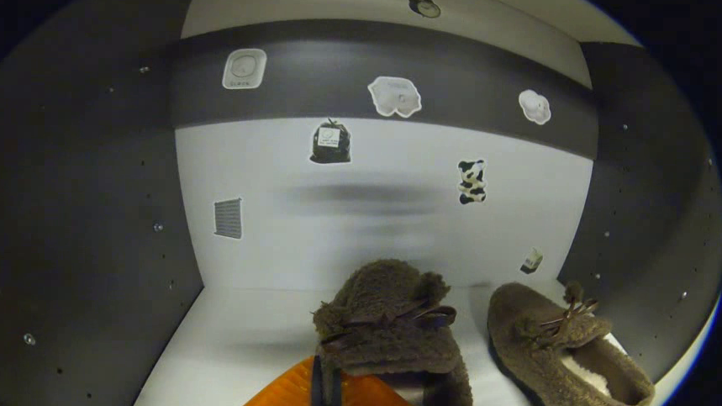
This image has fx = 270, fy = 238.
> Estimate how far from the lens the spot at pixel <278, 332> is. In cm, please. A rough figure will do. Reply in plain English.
Its depth is about 22 cm.
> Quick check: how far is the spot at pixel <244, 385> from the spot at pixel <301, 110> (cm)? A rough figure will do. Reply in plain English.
Close to 27 cm.
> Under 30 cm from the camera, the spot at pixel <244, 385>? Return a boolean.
true
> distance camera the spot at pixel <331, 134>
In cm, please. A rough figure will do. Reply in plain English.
Roughly 23 cm from the viewpoint.
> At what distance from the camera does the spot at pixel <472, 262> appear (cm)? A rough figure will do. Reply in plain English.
Close to 30 cm.
